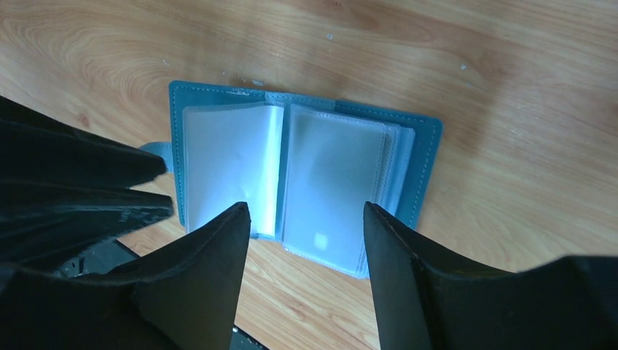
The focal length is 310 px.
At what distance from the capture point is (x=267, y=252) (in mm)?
235

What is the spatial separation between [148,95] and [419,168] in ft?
0.676

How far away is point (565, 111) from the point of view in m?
0.133

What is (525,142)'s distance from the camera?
14.3 cm

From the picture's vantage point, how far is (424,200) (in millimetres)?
172

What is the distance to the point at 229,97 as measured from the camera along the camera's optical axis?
18.1cm

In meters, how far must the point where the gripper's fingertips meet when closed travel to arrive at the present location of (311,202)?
0.039

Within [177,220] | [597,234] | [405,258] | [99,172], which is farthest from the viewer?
[177,220]

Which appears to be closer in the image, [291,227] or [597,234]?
[597,234]

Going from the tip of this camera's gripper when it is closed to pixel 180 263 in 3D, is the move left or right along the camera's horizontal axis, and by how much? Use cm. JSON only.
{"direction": "left", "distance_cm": 2.6}

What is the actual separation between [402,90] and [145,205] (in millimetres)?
131

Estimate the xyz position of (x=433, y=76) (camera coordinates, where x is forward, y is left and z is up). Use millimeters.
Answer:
(152, -62, 47)

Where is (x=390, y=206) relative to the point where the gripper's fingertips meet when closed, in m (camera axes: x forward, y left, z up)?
(0.020, -0.052, 0.000)

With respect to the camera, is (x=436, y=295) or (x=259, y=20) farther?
(x=259, y=20)

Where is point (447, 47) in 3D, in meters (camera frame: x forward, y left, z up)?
(0.145, -0.066, 0.059)

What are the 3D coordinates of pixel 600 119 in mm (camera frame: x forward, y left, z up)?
(129, -123, 23)

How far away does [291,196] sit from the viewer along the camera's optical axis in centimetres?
19.2

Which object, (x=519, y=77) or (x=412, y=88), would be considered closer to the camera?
(x=519, y=77)

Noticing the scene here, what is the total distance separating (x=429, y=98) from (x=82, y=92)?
0.289 m

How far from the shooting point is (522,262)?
0.159 meters

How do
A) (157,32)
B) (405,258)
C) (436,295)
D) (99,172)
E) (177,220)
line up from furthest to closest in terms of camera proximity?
(177,220), (157,32), (99,172), (405,258), (436,295)

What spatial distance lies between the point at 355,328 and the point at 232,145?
0.153 metres

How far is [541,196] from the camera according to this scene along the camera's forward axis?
0.147 meters

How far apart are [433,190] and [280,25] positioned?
0.126 m

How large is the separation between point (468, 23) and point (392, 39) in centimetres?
3.4

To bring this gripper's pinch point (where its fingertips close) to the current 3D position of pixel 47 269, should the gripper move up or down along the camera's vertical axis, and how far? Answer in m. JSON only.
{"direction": "down", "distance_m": 0.018}

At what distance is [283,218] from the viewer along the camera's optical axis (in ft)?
0.661
